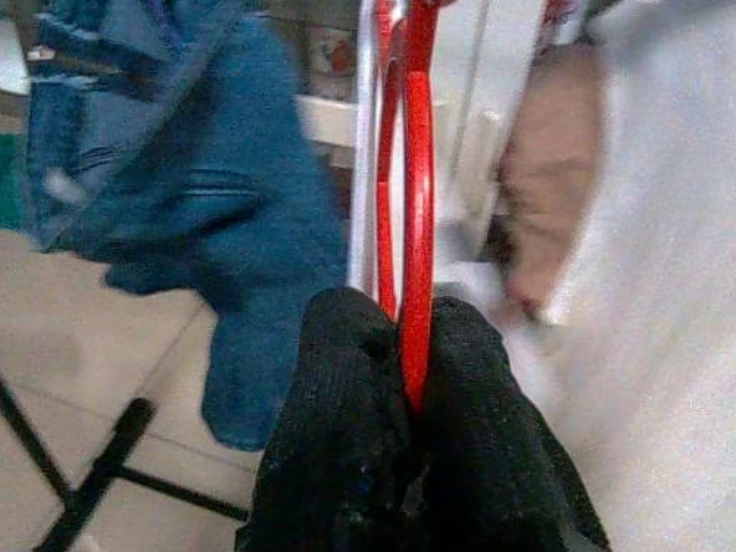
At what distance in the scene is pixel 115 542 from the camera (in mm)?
819

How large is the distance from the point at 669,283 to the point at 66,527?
84.3 cm

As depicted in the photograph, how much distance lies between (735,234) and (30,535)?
923mm

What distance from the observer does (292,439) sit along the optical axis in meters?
0.07

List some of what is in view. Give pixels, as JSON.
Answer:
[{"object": "red hanger", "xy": [412, 205]}]

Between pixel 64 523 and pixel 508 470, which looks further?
pixel 64 523

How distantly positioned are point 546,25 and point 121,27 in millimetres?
505

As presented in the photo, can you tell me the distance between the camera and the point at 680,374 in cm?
28.1

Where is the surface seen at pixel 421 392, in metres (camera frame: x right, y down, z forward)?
(0.007, 0.014, 0.074)

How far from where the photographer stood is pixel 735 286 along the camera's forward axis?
0.854 ft

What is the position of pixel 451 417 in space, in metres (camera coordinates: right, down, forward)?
(0.009, 0.016, 0.068)

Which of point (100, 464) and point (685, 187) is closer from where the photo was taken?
point (685, 187)

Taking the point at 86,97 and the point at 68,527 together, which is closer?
the point at 86,97

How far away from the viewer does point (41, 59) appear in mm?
322

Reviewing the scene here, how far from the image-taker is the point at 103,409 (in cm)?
95.1

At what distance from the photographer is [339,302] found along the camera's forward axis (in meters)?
0.08

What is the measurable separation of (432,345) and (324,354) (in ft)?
0.04

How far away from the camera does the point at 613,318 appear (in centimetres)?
32.3
